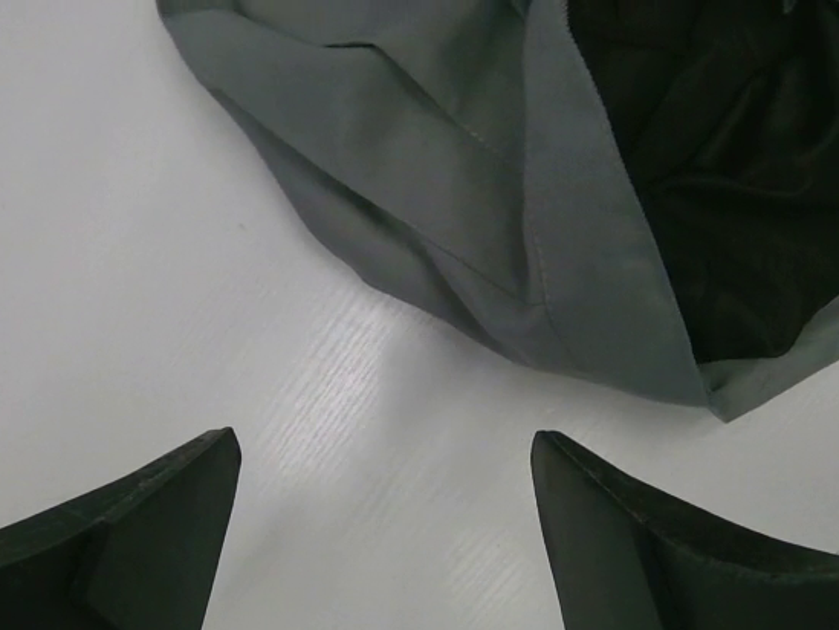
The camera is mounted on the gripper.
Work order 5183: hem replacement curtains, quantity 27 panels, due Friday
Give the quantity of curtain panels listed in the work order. 27 panels
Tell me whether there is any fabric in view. Yes, there is.
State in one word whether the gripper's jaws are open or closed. Open
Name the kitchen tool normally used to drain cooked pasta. A colander
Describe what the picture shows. A crumpled grey garment or piece of cloth with a dark lining lies on a pale surface, with two dark gripper fingers at the bottom edge.
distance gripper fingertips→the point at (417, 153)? 0.137 m
